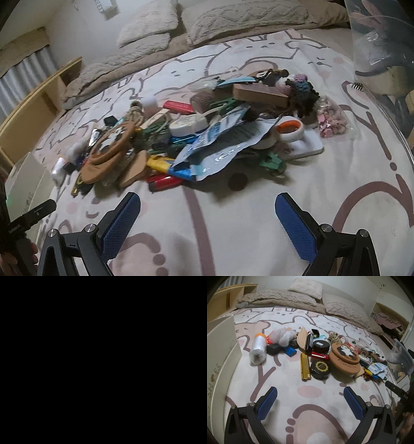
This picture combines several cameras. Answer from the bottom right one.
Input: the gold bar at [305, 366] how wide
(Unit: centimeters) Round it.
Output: 2 cm
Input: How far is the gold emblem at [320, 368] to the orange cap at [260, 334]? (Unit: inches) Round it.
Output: 7 in
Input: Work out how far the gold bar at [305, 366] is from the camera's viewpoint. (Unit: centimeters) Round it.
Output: 19 cm
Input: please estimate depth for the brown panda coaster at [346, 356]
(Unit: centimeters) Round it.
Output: 19 cm
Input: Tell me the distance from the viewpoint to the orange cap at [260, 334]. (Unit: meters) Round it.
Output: 0.18 m
